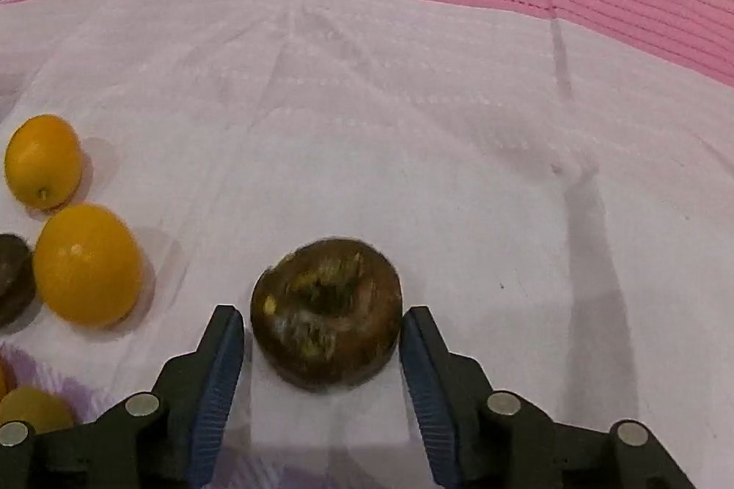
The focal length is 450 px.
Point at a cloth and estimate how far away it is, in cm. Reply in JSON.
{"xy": [470, 115], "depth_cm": 18.0}
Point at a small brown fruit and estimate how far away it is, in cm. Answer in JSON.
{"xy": [33, 409], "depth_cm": 10.2}
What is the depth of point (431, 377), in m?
0.088
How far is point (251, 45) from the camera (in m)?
0.219
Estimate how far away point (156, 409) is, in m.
0.075
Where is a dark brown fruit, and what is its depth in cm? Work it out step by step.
Position in the image: (327, 321)
Endpoints: (251, 321), (401, 304)
Apparent size = sqrt((401 - 251)^2 + (321 - 304)^2) = 151 px
Real size: about 4.0 cm
Distance = focal length * real size / apparent size = 450 * 4.0 / 151 = 11.9 cm
